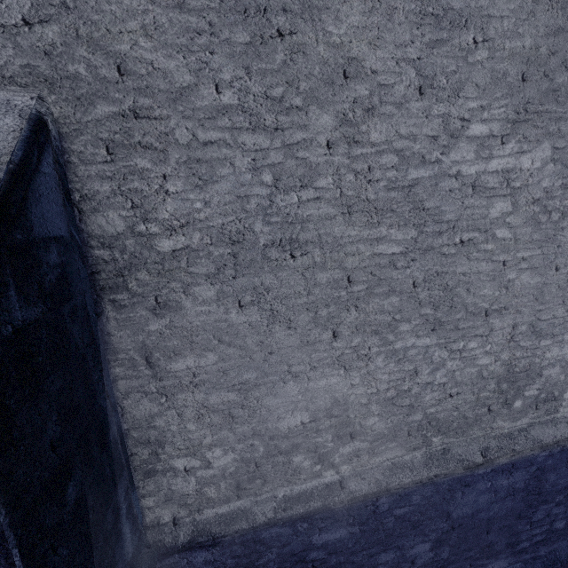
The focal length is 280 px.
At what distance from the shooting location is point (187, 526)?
2.63 meters

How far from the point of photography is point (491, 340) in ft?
9.72

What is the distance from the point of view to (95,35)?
1863 millimetres

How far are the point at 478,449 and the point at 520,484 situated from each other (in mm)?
726

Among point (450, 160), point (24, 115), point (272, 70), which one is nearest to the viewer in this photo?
point (24, 115)

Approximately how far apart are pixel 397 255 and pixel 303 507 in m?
2.58

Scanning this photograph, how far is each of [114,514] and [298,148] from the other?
10.3 feet

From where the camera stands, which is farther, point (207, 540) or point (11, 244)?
point (207, 540)

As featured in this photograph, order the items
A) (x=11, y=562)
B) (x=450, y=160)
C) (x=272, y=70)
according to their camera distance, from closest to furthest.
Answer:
(x=11, y=562) → (x=272, y=70) → (x=450, y=160)

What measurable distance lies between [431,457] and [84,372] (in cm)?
341

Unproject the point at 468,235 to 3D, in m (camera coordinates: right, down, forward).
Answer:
(1.73, -0.45, 2.66)

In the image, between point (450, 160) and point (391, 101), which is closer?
point (391, 101)

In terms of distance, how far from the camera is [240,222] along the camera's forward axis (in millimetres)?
2266

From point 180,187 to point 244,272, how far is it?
800mm

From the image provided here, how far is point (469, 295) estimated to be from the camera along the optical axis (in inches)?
110

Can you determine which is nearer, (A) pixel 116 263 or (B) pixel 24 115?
(B) pixel 24 115

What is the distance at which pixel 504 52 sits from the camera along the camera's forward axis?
7.80ft

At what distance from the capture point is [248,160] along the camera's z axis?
2.18m

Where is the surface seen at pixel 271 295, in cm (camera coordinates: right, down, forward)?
(-11, 9, 243)

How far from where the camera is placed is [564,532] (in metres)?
3.71

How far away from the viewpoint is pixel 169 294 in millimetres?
2277

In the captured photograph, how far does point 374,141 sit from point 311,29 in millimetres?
916

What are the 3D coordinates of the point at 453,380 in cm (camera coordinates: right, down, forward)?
(177, 101, 298)
